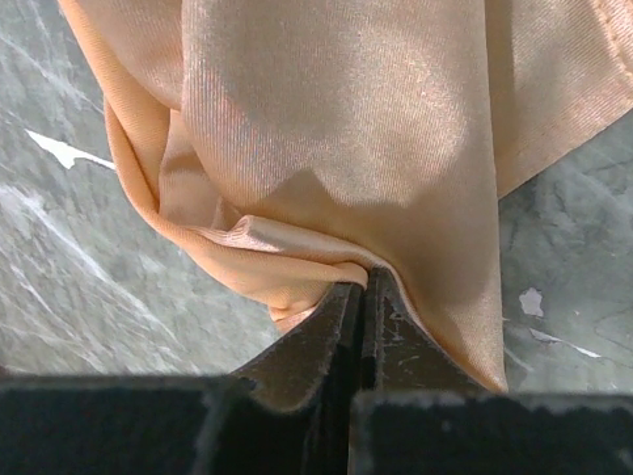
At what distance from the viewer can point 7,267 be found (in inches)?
10.74

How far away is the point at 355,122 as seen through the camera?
0.406 feet

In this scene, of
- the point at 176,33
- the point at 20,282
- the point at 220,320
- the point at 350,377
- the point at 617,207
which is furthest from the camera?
the point at 20,282

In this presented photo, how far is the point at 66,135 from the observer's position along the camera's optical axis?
0.650 ft

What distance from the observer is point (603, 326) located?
0.428 ft

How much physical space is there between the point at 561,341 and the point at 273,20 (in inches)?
4.10

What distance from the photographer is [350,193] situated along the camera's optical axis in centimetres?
13.1

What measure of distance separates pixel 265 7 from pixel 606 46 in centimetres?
6.9

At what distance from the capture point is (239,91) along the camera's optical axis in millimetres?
129

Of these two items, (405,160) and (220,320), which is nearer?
(405,160)

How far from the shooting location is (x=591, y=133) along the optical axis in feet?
0.354

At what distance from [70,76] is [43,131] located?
31 millimetres

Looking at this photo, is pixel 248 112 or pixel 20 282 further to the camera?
pixel 20 282

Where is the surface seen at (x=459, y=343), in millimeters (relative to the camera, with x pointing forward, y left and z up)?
(147, -38, -28)

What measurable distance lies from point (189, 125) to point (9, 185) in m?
0.131

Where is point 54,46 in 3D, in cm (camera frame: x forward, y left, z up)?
(17.7, 7.7, 5.7)

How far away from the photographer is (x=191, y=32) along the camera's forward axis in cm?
12.7

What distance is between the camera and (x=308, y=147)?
129 millimetres

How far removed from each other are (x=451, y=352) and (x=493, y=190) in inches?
1.94

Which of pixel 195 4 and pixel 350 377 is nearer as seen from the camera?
pixel 350 377

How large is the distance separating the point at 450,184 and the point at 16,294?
0.770 ft

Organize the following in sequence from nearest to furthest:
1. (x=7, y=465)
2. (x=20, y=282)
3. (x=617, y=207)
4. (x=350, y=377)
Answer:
(x=7, y=465)
(x=350, y=377)
(x=617, y=207)
(x=20, y=282)

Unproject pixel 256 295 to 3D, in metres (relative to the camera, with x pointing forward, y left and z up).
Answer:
(0.160, 0.016, -0.016)
